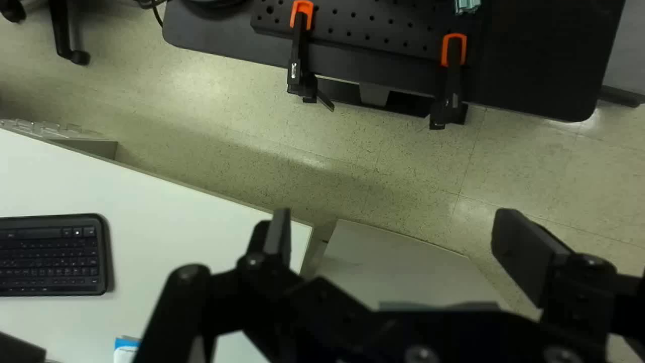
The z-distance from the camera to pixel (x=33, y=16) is 173 centimetres.
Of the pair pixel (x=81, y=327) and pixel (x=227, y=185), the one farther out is pixel (x=227, y=185).
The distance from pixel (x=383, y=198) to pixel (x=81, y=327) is 108 centimetres.
